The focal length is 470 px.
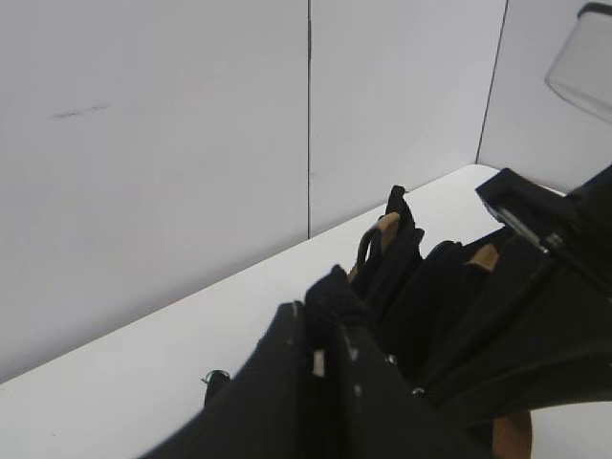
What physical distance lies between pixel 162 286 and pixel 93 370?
113 mm

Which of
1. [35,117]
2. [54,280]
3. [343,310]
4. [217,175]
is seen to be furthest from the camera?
[217,175]

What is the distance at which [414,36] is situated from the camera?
0.638 meters

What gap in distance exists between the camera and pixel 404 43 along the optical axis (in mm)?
632

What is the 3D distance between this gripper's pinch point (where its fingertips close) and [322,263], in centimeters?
46.9

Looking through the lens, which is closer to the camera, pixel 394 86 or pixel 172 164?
pixel 172 164

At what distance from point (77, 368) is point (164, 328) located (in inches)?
3.36

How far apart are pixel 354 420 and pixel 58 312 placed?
46.4 centimetres

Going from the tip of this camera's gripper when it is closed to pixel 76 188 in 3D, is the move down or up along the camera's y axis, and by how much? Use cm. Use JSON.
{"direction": "up", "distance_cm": 5.8}

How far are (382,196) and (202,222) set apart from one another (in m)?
0.316

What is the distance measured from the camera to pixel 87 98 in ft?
1.313

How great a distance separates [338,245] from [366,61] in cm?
23.8

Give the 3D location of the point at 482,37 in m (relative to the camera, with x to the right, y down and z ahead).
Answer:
(0.275, -0.275, 0.741)

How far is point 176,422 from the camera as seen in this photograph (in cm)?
39.6

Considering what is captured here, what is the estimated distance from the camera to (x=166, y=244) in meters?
0.510

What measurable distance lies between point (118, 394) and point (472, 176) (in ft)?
2.070

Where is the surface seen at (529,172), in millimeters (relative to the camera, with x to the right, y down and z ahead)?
(384, -71, 815)

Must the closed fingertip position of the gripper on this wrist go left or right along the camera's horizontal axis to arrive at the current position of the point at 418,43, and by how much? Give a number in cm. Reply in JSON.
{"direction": "right", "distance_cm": 15.1}

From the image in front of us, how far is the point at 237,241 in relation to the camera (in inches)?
22.64

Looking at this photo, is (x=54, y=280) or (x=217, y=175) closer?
(x=54, y=280)

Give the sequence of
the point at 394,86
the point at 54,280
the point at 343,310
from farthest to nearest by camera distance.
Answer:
the point at 394,86 > the point at 54,280 > the point at 343,310

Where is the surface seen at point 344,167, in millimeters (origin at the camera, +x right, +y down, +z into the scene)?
(54, -64, 650)

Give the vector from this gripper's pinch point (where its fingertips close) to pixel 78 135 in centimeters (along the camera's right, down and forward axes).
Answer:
(-19.8, -10.3, 28.7)

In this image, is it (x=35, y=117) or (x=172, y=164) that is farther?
(x=172, y=164)

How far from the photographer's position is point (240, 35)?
471 mm

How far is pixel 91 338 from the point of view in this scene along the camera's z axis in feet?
1.620

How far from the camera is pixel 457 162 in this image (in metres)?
0.842
